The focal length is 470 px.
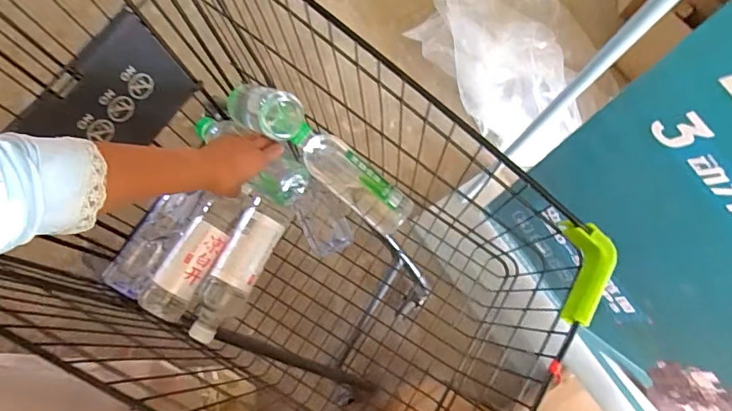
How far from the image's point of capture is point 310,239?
0.708 meters

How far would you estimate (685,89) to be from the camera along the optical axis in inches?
18.97

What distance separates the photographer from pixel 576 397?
3.228 ft

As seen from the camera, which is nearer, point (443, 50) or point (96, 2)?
point (96, 2)

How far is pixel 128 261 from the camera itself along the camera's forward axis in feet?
2.269

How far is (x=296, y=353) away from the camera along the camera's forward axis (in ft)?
2.199

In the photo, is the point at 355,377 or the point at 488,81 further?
the point at 488,81

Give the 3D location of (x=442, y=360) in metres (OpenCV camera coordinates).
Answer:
(0.101, 0.203, 0.644)

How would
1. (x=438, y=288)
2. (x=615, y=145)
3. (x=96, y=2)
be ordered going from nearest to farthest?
(x=96, y=2), (x=615, y=145), (x=438, y=288)

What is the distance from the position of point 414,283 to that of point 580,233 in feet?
0.964

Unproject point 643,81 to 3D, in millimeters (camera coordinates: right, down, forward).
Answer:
(296, -133, 510)

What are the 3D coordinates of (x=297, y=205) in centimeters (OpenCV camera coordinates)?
(-10.4, -0.1, 71.7)

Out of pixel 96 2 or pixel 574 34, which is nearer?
pixel 96 2

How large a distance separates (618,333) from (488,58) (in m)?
0.662

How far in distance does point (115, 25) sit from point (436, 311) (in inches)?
21.26

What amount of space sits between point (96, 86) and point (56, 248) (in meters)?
0.256

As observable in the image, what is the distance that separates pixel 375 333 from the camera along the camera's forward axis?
67.4cm

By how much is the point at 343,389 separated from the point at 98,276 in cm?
38.9

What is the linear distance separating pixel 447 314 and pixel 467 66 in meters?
0.699

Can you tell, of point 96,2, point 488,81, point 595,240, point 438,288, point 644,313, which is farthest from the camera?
point 488,81

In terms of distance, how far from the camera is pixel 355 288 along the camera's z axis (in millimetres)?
694

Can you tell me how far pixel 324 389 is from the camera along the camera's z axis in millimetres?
651

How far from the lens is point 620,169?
2.046ft
